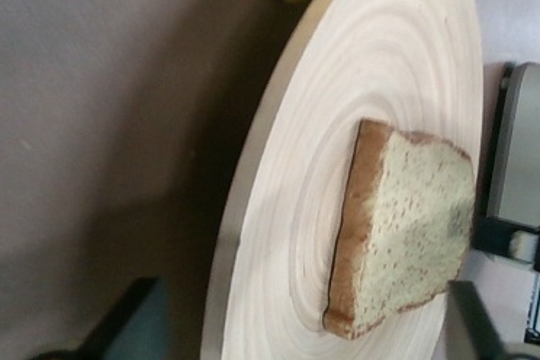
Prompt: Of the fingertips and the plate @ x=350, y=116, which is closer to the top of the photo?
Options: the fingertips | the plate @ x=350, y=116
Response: the plate @ x=350, y=116

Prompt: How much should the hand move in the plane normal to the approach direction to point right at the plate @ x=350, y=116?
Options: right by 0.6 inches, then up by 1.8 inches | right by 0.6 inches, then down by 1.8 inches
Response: right by 0.6 inches, then up by 1.8 inches

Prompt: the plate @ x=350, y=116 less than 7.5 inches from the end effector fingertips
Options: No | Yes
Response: Yes

